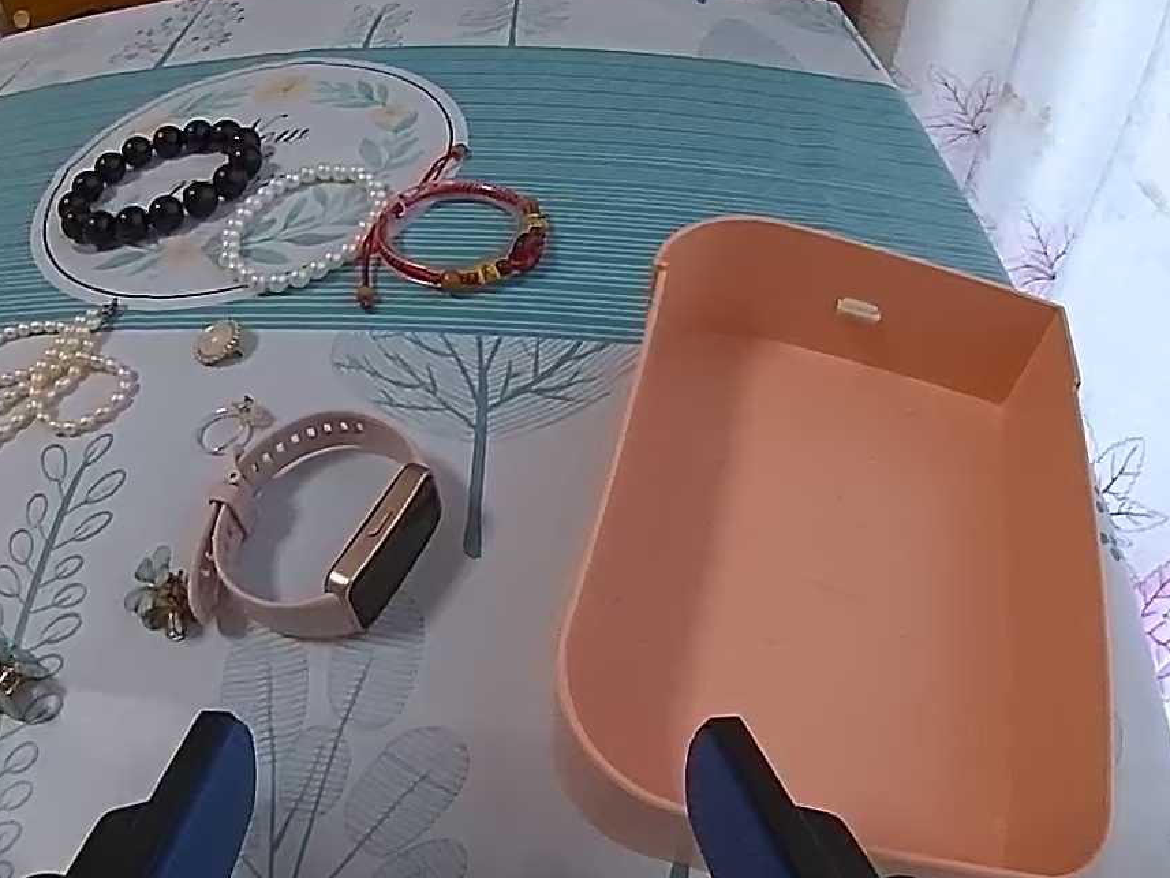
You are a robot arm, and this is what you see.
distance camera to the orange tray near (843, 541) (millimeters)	220
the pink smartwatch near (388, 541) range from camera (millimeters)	208
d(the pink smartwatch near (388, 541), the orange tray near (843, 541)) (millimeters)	127
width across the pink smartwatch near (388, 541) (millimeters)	60
